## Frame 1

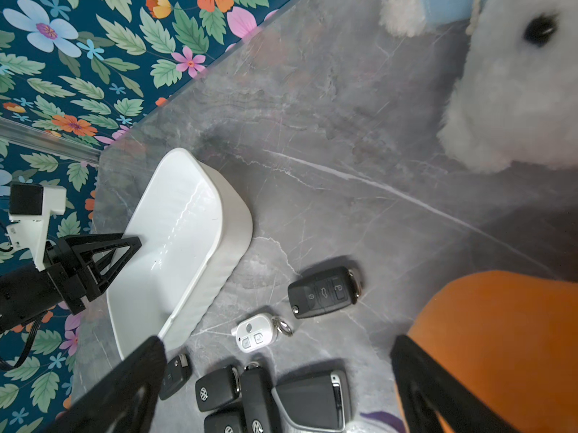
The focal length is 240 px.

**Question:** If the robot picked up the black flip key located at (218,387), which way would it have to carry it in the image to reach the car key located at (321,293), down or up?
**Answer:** up

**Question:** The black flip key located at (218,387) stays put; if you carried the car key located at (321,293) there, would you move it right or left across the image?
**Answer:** left

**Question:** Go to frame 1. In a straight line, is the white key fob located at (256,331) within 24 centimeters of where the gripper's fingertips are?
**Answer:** yes

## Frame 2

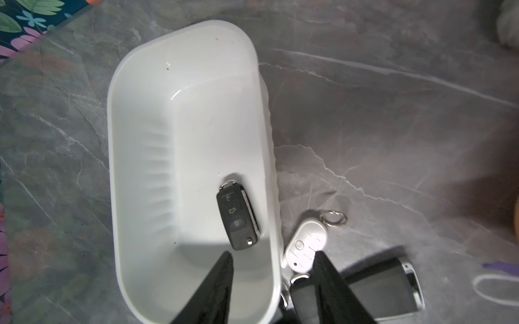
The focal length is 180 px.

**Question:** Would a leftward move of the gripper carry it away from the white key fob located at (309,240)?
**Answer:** yes

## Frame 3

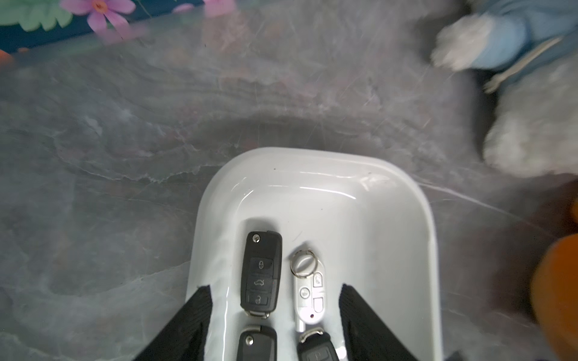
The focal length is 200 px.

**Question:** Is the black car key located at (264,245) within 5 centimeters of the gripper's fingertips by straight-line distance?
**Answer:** no

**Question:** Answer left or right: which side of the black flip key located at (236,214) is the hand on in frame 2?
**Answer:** right

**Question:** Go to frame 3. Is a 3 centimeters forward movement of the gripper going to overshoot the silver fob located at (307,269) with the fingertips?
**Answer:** no

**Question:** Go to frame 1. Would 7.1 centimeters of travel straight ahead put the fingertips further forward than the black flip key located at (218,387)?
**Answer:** no

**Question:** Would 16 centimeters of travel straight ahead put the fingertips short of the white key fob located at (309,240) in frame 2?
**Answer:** no

